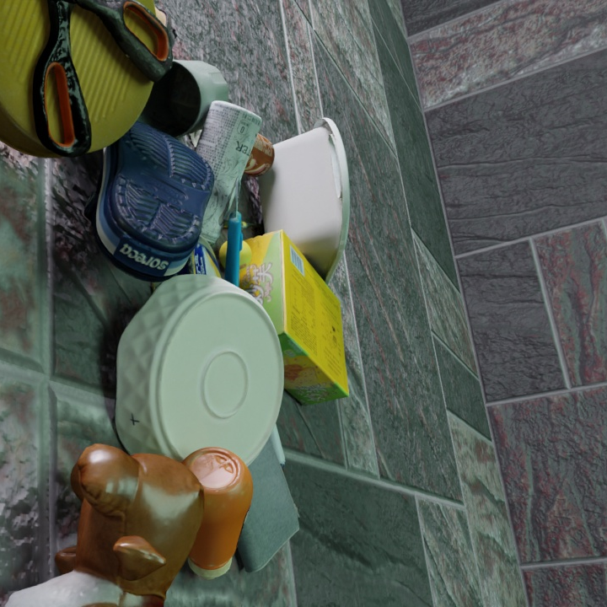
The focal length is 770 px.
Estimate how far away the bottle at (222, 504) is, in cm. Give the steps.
Endpoints: (212, 446), (218, 577)
Real size ≈ 11.4 cm
Size in the image = √((218 − 212)² + (577 − 446)²) = 131 px
Distance = focal length × real size ÷ size in the image = 770 × 11.4 ÷ 131 = 67.0 cm
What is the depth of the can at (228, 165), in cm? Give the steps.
Endpoints: (247, 109), (200, 242)
Real size ≈ 15.2 cm
Size in the image = √((247 − 200)² + (242 − 109)²) = 141 px
Distance = focal length × real size ÷ size in the image = 770 × 15.2 ÷ 141 = 83.0 cm
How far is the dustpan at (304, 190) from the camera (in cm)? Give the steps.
Endpoints: (311, 129), (325, 282)
Real size ≈ 22.0 cm
Size in the image = √((325 − 311)² + (282 − 129)²) = 154 px
Distance = focal length × real size ÷ size in the image = 770 × 22.0 ÷ 154 = 110.0 cm
